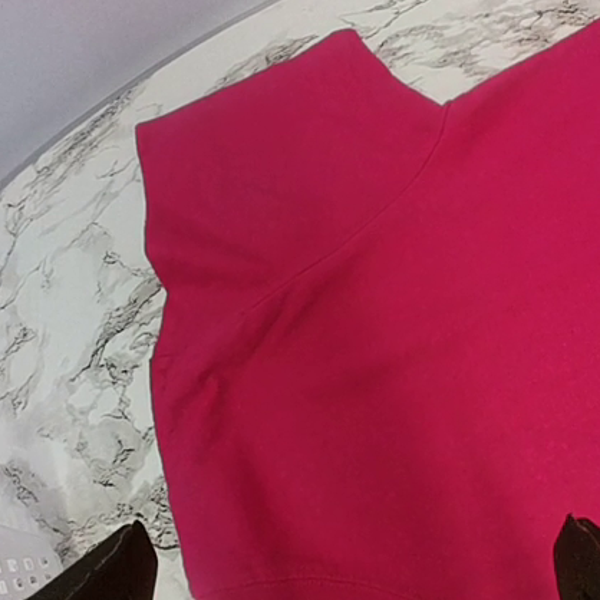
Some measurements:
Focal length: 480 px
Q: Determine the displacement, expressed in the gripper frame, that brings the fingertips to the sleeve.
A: left: 0.050 metres, then up: 0.045 metres, then forward: 0.211 metres
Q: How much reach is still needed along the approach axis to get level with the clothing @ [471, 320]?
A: about 0.128 metres
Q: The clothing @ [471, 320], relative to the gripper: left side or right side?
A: right
